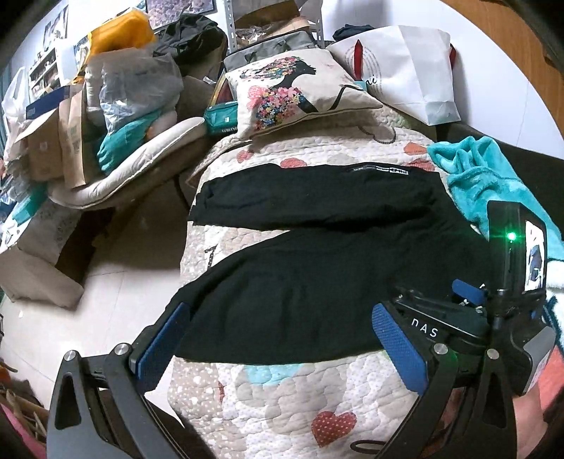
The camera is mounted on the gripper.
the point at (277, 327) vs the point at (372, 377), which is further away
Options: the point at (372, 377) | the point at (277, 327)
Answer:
the point at (277, 327)
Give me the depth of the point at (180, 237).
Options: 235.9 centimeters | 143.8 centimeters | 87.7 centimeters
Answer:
87.7 centimeters
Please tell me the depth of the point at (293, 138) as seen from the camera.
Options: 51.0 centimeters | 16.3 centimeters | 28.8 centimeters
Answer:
51.0 centimeters
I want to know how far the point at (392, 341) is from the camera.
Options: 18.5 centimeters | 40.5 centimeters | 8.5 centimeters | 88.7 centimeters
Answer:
8.5 centimeters
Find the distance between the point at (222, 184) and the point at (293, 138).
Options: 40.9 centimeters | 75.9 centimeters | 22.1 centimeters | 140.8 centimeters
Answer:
22.1 centimeters
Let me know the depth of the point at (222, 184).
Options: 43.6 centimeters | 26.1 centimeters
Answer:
43.6 centimeters
